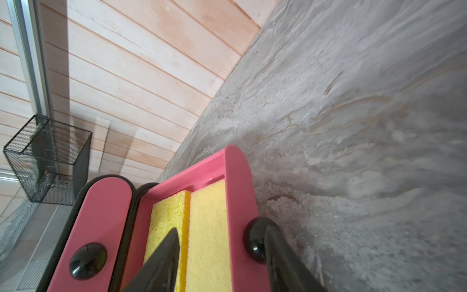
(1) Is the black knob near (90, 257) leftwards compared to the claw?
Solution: yes
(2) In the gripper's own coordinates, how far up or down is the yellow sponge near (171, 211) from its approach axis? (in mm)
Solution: 76 millimeters down
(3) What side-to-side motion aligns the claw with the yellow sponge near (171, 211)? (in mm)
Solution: 69 millimeters left
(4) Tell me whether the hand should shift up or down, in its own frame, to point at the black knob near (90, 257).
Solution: down
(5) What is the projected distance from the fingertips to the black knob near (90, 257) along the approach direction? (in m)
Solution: 0.039 meters
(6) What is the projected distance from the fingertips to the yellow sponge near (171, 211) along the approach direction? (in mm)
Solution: 87 millimeters
